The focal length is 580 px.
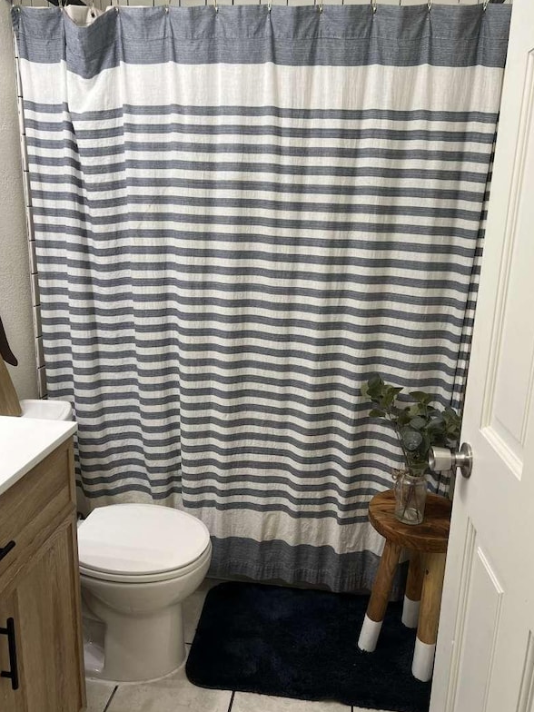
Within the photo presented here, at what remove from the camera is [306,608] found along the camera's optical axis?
209cm

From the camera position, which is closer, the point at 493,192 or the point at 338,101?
the point at 493,192

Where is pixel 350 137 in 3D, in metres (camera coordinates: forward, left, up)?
(1.76, -0.25, 0.66)

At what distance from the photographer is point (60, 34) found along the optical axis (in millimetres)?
1792

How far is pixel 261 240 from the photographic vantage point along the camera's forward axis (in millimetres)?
1869

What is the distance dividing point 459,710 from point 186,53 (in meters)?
1.82

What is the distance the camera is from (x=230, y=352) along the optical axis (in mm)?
1951

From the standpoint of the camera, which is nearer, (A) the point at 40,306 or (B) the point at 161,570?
(B) the point at 161,570

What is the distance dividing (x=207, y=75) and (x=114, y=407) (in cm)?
115

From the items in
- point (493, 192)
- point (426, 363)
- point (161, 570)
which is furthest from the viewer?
point (426, 363)

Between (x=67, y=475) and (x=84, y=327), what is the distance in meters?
0.77

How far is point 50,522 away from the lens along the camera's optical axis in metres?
1.27

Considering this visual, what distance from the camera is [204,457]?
208 cm

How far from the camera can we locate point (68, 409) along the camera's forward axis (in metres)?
1.90

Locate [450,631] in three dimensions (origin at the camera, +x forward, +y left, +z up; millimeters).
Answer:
(1214, -381, -571)

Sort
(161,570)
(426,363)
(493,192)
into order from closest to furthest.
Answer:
(493,192)
(161,570)
(426,363)

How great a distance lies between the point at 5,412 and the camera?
174cm

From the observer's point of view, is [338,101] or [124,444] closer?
[338,101]

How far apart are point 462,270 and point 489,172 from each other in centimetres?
29

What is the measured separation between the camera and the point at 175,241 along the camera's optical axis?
190 cm

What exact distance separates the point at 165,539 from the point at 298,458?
536 millimetres

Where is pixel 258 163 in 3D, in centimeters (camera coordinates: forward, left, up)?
(181, 3, 60)

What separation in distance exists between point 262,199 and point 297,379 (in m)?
0.60
